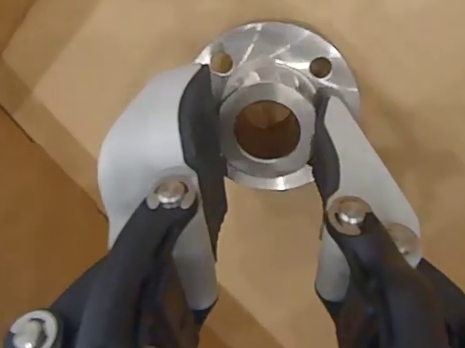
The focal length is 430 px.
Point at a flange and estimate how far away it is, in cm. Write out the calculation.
Pixel: (268, 70)
Edges: (263, 22), (306, 183)
Apparent size = √((306 − 263)² + (183 − 22)²) = 167 px
Actual size ≈ 5.5 cm
Depth = focal length × actual size ÷ apparent size = 430 × 5.5 ÷ 167 = 14.2 cm
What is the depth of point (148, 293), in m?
0.077
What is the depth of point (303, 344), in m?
0.179
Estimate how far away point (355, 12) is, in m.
0.136
